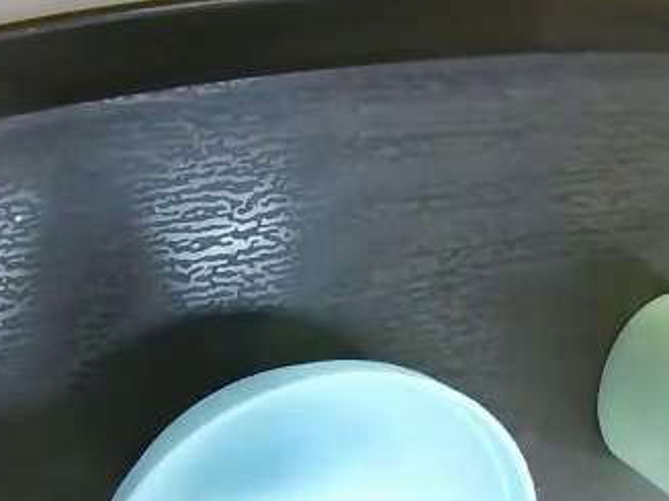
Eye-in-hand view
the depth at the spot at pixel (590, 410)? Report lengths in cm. It's about 25.2 cm away.
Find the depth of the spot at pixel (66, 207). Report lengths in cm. 18.1 cm.
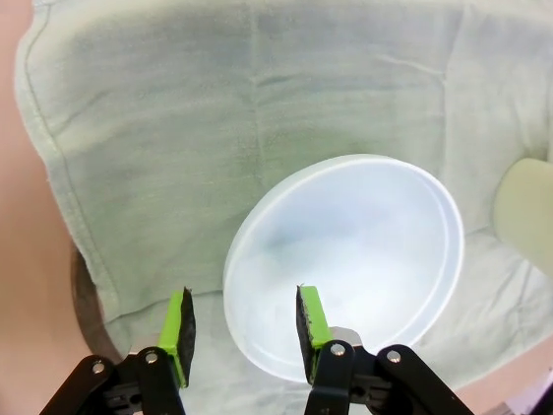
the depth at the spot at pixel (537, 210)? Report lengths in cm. It's about 17.4 cm away.
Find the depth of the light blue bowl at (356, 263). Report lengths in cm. 18.0 cm.
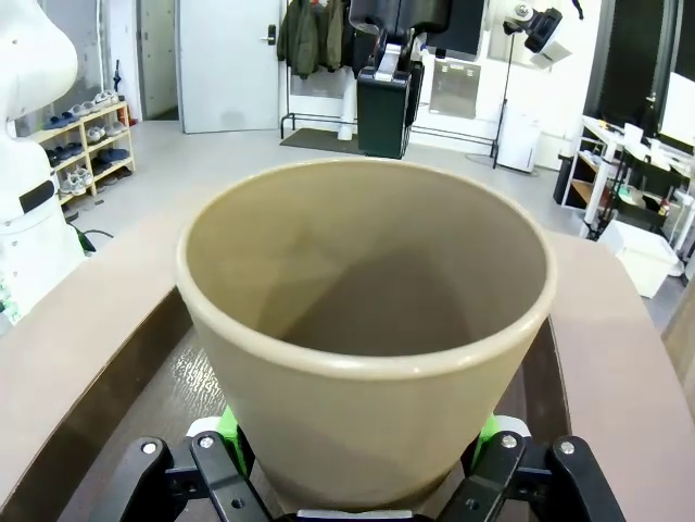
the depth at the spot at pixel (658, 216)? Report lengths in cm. It's about 182.4 cm away.
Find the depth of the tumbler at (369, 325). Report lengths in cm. 14.5 cm.
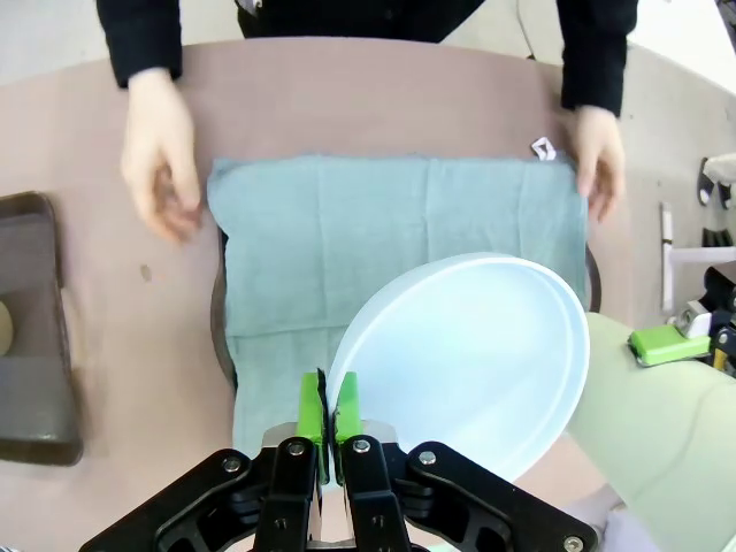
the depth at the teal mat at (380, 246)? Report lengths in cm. It's about 40.9 cm away.
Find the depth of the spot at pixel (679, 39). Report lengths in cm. 54.5 cm.
